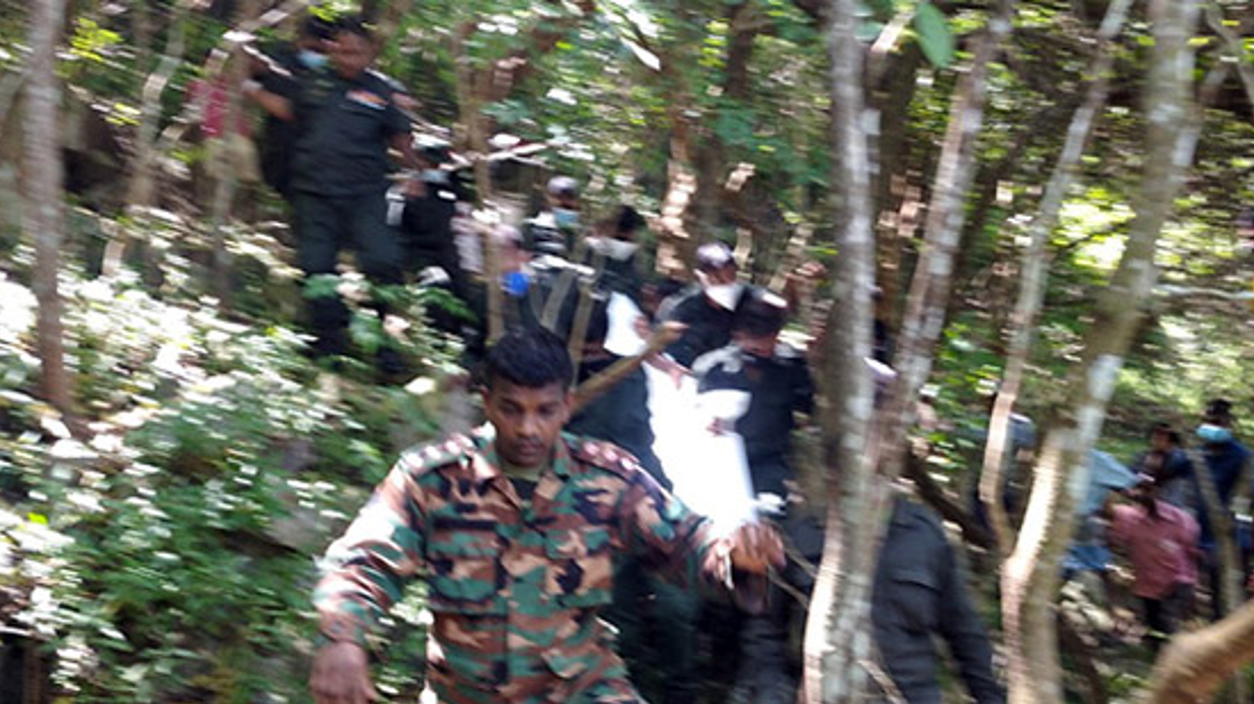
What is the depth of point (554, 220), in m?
6.797
